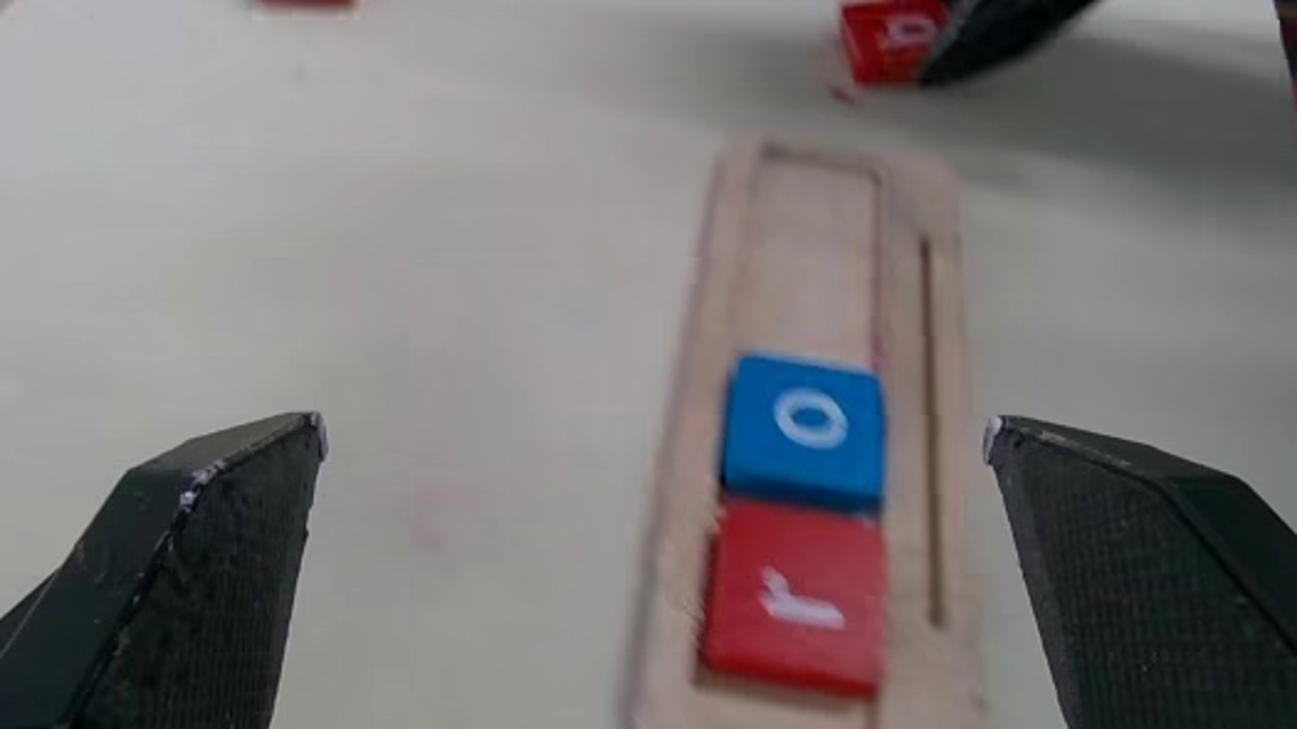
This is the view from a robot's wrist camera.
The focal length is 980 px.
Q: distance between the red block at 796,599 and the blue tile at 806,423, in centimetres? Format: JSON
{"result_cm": 3.9}
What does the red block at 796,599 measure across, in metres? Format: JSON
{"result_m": 0.030}
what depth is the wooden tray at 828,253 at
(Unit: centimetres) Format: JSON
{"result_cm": 23.9}
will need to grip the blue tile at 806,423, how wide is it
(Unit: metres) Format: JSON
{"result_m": 0.031}
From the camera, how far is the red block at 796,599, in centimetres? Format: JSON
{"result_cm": 17.2}
